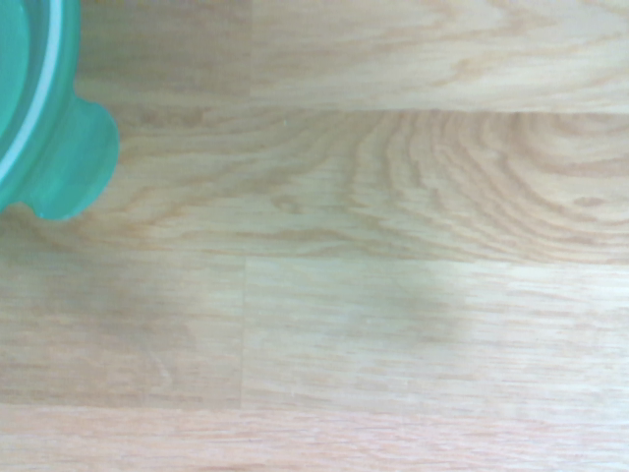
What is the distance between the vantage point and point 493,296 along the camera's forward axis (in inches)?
8.29

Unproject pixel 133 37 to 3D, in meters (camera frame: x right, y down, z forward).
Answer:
(-0.065, -0.072, 0.216)

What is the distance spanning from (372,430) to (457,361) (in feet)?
0.126

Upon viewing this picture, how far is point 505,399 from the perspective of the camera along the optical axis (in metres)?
0.210

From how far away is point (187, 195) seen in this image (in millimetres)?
214

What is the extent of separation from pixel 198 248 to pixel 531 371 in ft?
0.411

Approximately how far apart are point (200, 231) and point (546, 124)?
128 millimetres

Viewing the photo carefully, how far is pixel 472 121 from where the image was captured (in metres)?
0.212

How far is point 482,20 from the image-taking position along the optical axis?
8.40 inches

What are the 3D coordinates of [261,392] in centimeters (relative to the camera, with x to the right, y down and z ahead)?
(-1.9, 5.5, 21.2)

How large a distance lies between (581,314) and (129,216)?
16.3cm

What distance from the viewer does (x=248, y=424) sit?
0.696 ft

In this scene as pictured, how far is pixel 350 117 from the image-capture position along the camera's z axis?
0.213 m

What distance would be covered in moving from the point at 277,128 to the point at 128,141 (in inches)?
2.12

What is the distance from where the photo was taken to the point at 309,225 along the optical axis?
213 mm

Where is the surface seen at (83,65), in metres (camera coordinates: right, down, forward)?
(-0.083, -0.062, 0.217)

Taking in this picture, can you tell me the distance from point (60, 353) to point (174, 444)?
0.052 m

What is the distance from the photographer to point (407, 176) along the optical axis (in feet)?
0.697
